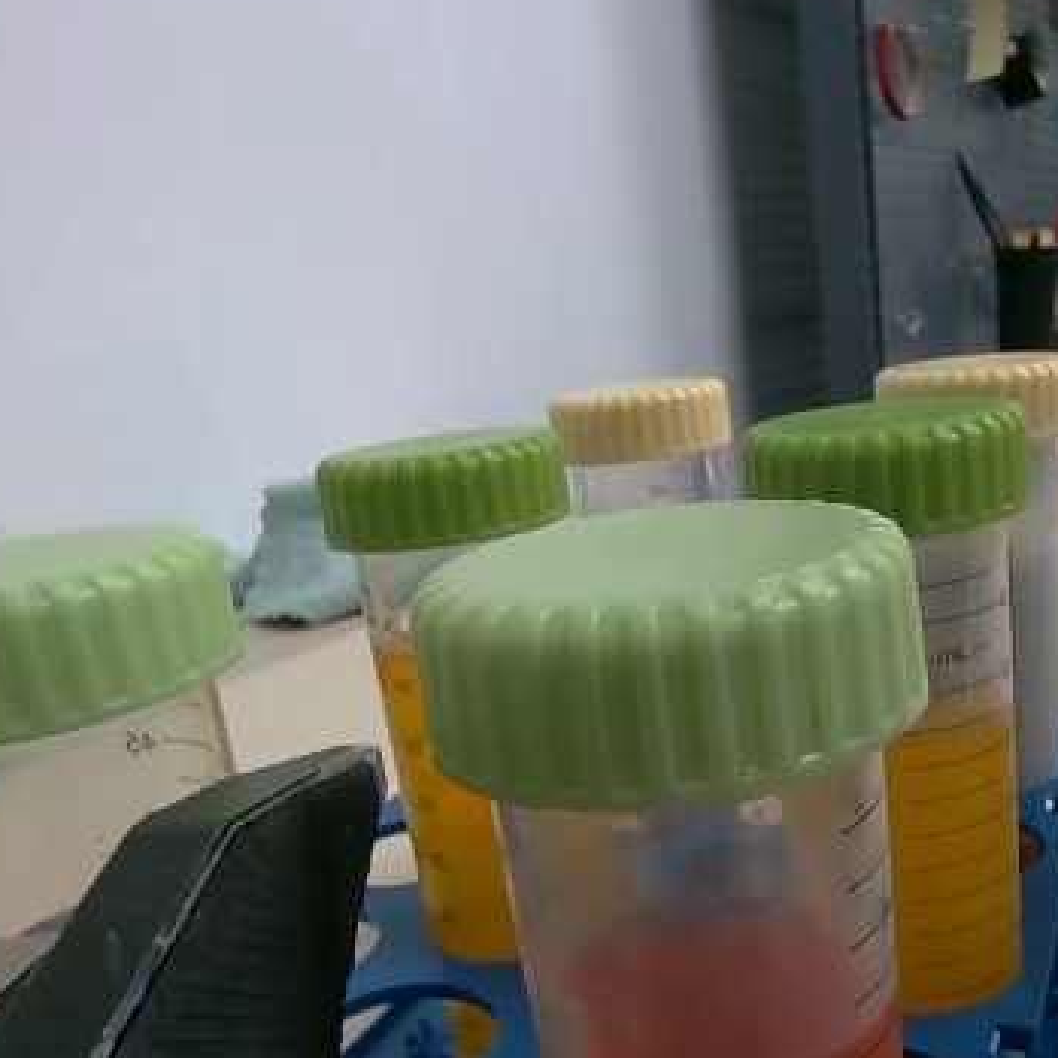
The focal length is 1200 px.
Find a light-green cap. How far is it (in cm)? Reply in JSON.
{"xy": [716, 650], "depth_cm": 7.8}
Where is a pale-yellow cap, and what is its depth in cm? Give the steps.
Position in the image: (647, 419)
Edges: (635, 383), (644, 458)
Size in the image = √((644 − 635)² + (458 − 383)²) = 76 px
True size ≈ 1.5 cm
Depth = focal length × true size / size in the image = 1200 × 1.5 / 76 = 23.7 cm
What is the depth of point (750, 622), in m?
0.08
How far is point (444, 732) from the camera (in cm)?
8.5
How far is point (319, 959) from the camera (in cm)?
8.6
